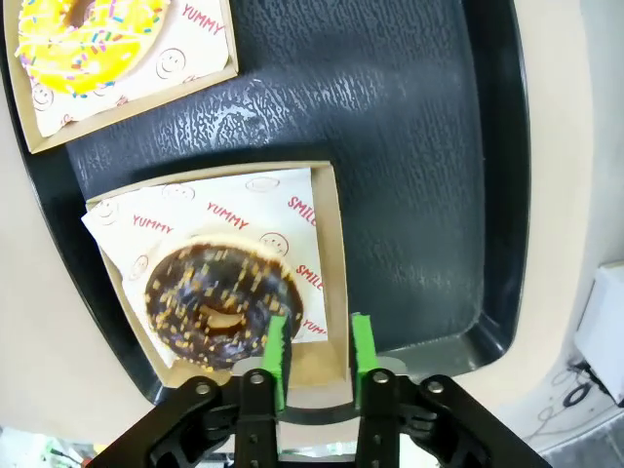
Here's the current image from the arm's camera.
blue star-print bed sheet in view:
0
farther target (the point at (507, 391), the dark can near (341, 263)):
not visible
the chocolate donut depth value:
0.185 meters
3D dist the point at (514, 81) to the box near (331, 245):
0.132 meters
